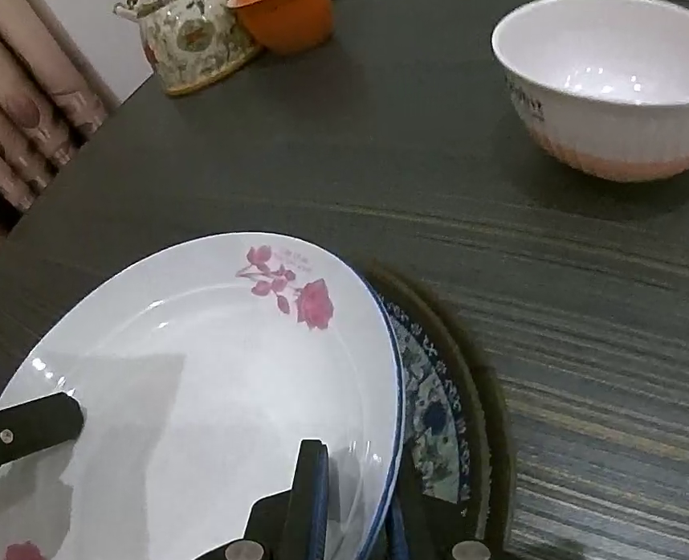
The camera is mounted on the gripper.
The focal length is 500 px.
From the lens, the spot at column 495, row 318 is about 18.0 cm away.
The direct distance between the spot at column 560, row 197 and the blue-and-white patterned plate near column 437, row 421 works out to 12.6 cm.
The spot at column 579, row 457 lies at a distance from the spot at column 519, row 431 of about 2.3 cm.
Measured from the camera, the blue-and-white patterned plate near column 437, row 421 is 13.6 cm away.
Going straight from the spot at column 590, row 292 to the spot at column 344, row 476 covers 11.9 cm.
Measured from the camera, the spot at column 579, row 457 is 13.8 cm away.
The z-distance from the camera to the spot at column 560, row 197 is 20.4 cm.
